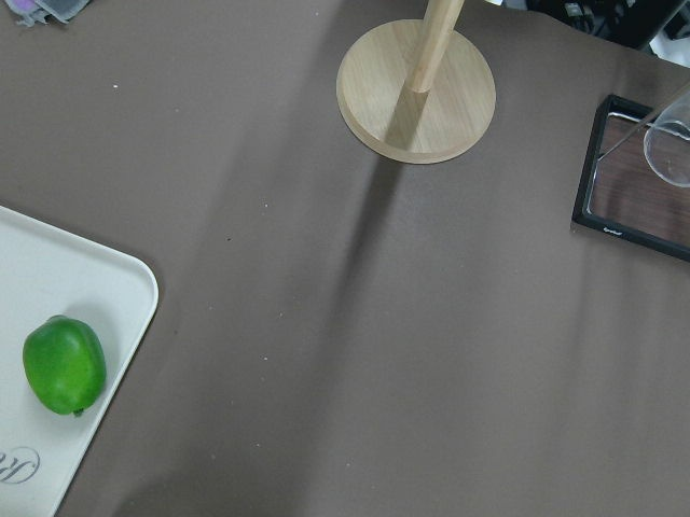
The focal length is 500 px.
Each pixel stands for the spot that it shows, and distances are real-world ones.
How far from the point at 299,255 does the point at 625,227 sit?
0.945ft

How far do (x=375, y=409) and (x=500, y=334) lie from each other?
0.121m

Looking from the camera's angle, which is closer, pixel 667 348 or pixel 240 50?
pixel 667 348

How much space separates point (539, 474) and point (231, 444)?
23.8 cm

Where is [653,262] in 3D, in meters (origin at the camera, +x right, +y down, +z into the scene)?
(0.272, 0.005, 0.440)

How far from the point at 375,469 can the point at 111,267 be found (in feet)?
0.868

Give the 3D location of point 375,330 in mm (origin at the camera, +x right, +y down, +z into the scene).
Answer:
(24, 60, 408)

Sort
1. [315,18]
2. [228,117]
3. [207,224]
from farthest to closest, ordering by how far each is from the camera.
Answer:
[315,18] > [228,117] > [207,224]

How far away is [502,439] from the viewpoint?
1.280ft

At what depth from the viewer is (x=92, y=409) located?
14.81 inches

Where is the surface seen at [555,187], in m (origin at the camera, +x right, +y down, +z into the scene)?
(0.191, -0.063, 0.455)

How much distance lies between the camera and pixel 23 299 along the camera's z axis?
397mm

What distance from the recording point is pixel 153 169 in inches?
17.20

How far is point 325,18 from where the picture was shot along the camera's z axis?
0.492 metres

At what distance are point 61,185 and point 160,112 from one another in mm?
106

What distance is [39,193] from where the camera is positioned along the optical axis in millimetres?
424

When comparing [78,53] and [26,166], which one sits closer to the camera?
[26,166]

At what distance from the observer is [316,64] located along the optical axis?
1.563 ft

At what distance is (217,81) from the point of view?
0.465 metres

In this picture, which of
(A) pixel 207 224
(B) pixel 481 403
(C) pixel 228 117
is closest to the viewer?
(B) pixel 481 403

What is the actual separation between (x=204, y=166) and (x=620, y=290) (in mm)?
379

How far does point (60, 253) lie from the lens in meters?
0.409
